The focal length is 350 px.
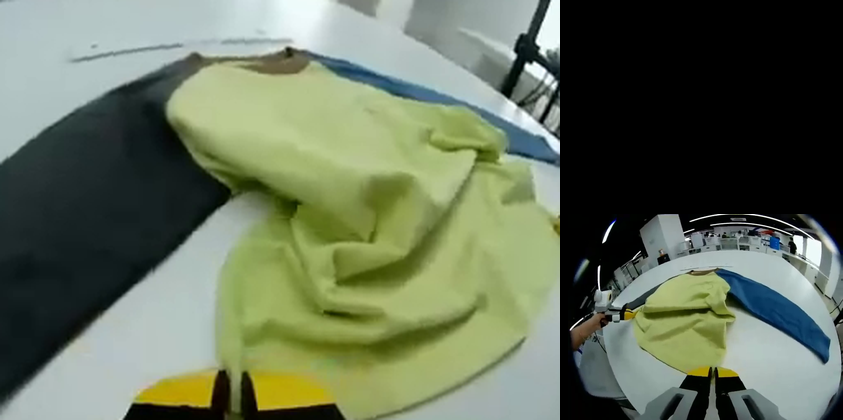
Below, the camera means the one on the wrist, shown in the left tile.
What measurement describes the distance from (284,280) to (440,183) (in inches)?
5.66

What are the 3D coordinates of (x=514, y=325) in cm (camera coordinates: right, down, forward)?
(13.9, 6.3, 16.1)

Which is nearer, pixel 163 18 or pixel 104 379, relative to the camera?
pixel 104 379

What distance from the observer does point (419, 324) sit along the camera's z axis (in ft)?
0.47

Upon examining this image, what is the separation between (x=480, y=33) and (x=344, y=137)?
460.5 centimetres

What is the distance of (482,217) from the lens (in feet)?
0.74

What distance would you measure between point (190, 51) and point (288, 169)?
250 millimetres

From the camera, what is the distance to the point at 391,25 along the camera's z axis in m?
3.72

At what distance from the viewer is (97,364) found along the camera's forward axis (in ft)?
0.36

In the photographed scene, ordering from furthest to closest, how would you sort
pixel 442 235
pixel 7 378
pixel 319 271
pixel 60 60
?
pixel 60 60
pixel 442 235
pixel 319 271
pixel 7 378

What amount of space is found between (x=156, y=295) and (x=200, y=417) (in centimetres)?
7.1

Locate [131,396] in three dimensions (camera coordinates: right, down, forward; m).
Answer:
(-0.052, 0.068, 0.105)

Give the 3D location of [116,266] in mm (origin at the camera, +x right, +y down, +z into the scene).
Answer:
(-72, 25, 141)

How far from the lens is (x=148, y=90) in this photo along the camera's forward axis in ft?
0.80

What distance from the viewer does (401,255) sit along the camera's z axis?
160mm

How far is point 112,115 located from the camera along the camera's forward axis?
0.724 ft

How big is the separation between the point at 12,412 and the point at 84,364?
0.04 m

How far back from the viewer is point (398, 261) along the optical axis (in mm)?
173

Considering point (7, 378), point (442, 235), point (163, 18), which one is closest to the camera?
point (7, 378)

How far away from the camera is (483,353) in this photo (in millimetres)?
146

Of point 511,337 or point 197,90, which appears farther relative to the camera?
point 197,90

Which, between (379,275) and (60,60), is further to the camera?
(60,60)
